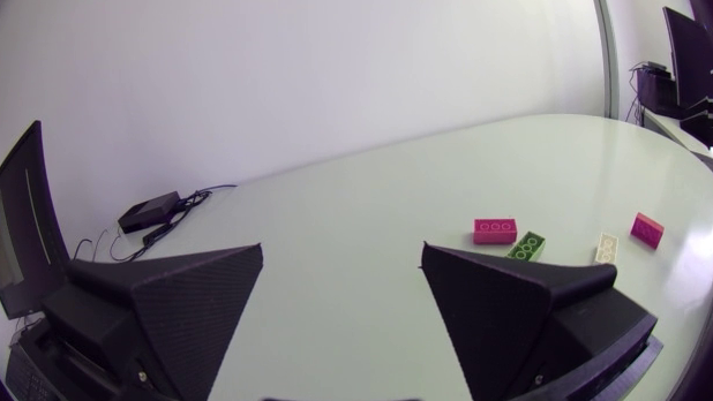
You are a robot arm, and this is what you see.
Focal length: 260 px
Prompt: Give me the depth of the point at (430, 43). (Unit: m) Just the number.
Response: 0.664

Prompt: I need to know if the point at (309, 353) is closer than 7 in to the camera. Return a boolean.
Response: false

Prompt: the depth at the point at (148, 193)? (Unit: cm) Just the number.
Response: 73.2

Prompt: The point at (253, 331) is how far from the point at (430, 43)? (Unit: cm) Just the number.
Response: 82.2

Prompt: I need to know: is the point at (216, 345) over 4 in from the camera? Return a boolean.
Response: false

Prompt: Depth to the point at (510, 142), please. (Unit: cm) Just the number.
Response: 61.6

